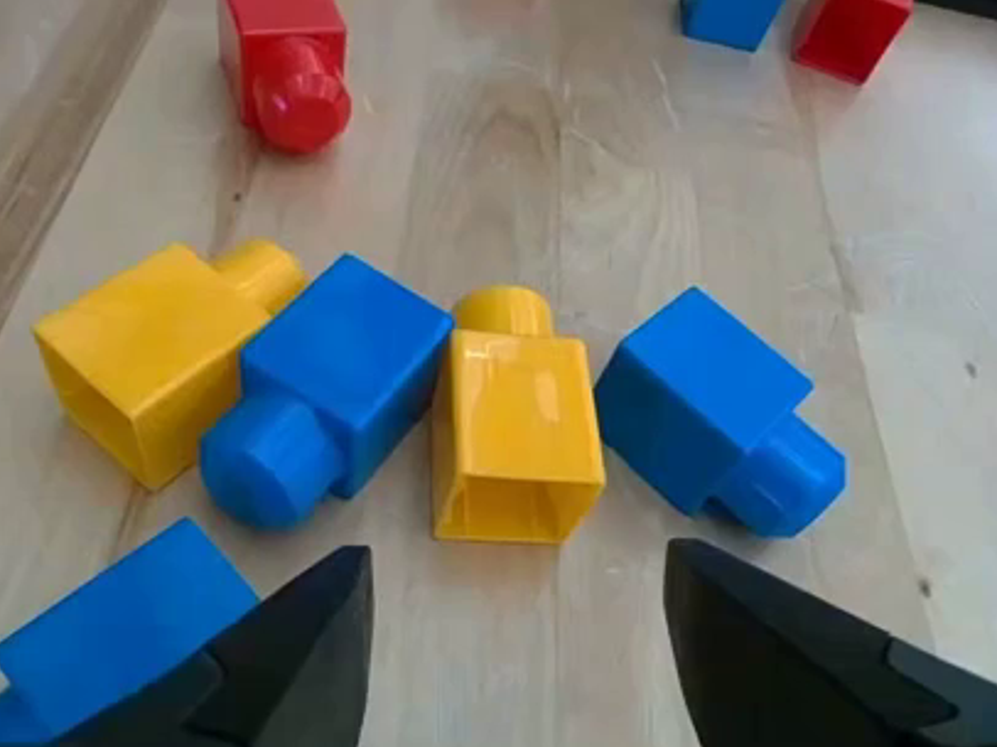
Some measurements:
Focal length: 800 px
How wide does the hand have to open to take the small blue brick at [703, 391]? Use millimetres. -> ~58 millimetres.
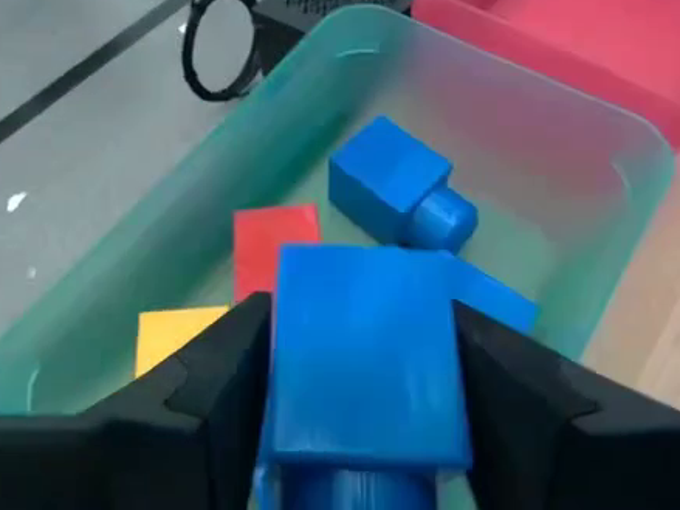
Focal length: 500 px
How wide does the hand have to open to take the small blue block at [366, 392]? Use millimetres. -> ~31 millimetres.
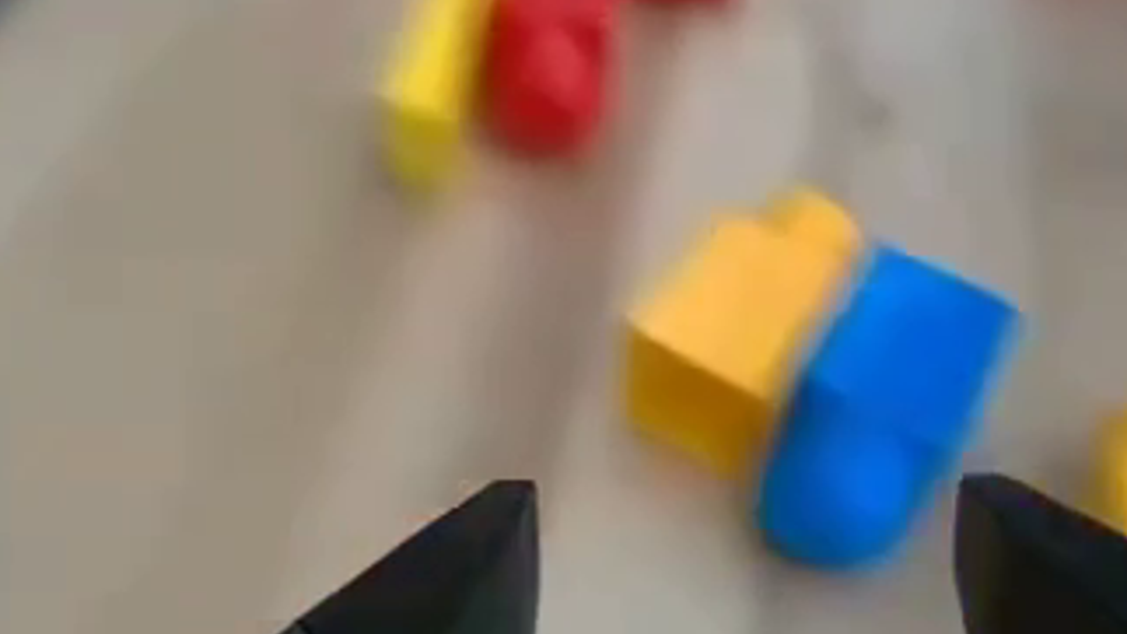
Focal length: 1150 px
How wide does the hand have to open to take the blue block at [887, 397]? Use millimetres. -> ~30 millimetres.
